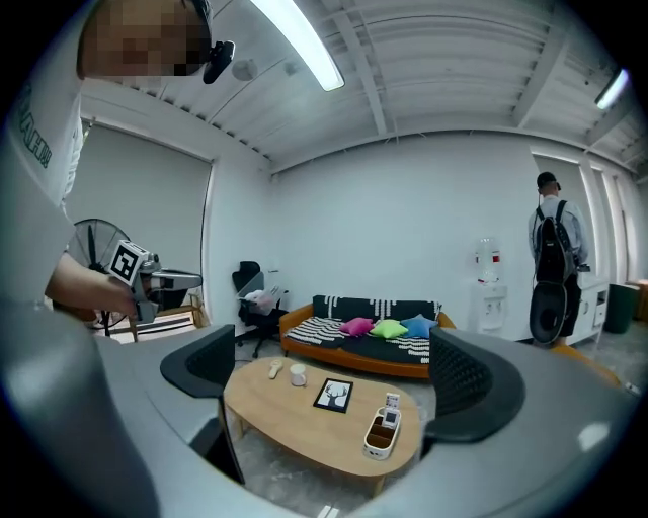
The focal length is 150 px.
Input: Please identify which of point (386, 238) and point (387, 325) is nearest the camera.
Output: point (387, 325)
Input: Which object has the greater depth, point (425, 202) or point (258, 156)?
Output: point (258, 156)
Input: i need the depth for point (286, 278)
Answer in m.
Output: around 2.33 meters
